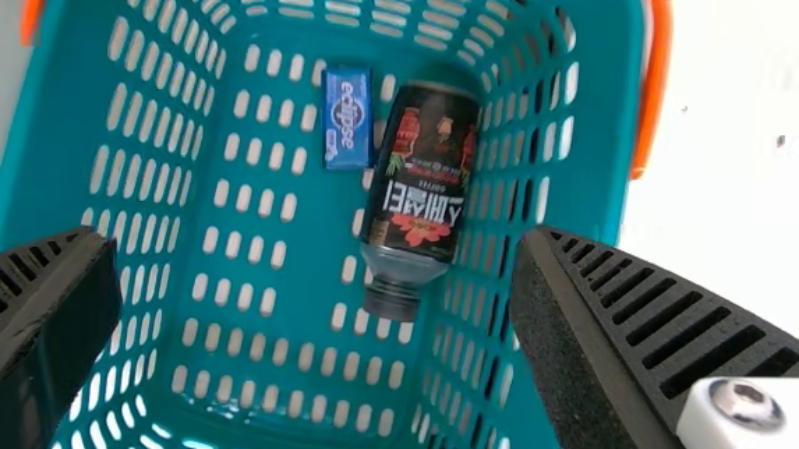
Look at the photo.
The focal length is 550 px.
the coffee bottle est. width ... 63 millimeters.
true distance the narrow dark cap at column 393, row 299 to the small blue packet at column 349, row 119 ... 134 millimeters.
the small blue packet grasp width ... 36 millimeters.
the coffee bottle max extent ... 160 millimeters.
